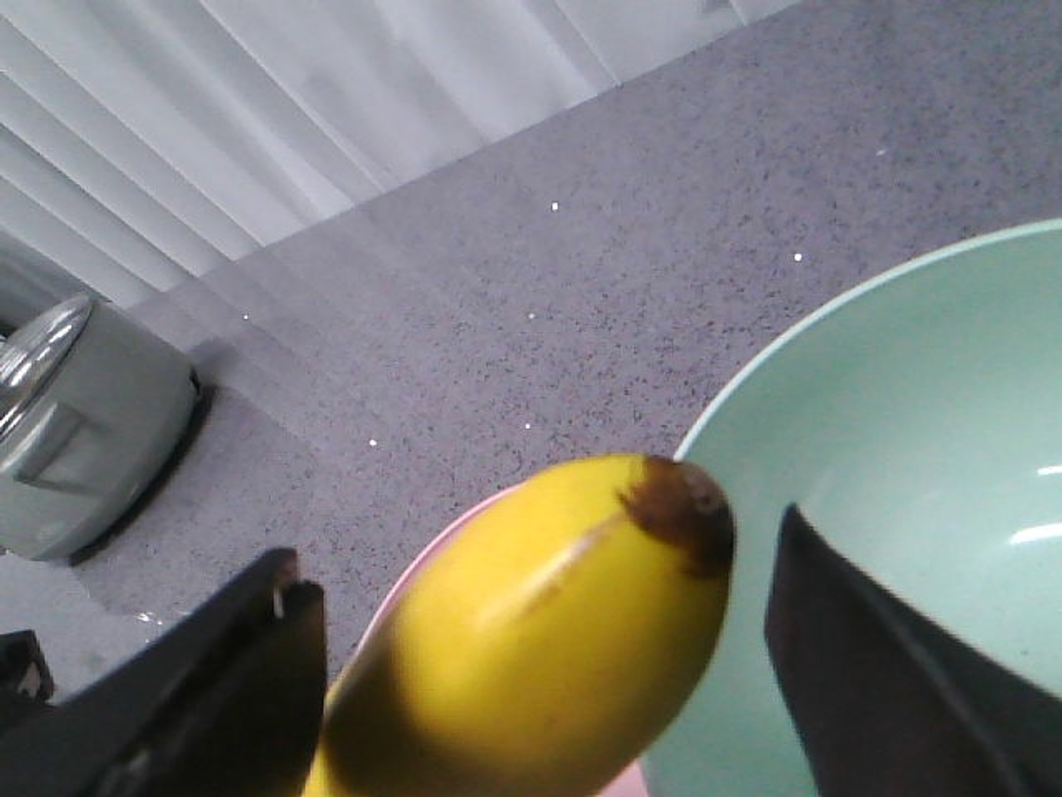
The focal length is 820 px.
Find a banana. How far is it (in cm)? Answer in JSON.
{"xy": [551, 640], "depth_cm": 9.5}
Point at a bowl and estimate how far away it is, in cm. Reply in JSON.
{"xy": [898, 415], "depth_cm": 26.5}
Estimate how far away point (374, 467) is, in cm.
56.1
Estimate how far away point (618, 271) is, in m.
0.52
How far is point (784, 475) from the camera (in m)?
0.27
